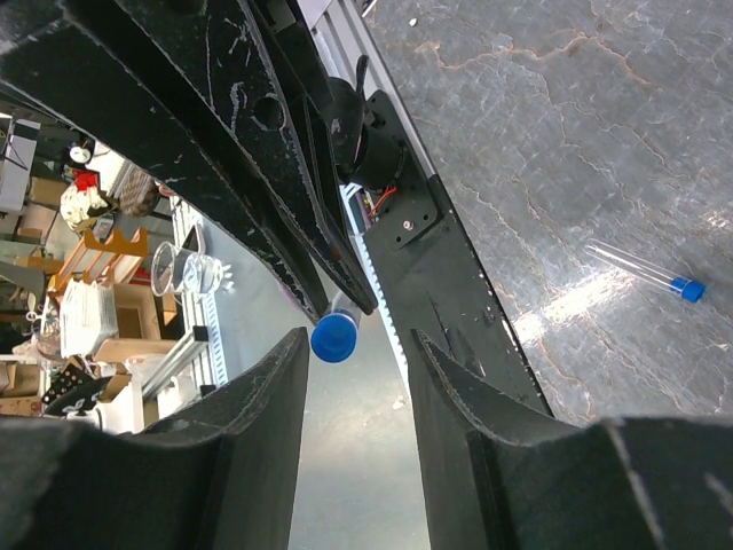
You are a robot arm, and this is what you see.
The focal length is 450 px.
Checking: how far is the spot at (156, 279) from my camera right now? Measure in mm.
758mm
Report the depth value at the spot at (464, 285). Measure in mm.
425mm
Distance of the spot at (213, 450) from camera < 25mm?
Nope
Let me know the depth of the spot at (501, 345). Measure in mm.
391mm
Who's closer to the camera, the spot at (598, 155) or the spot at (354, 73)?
The spot at (598, 155)
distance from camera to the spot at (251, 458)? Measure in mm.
71mm
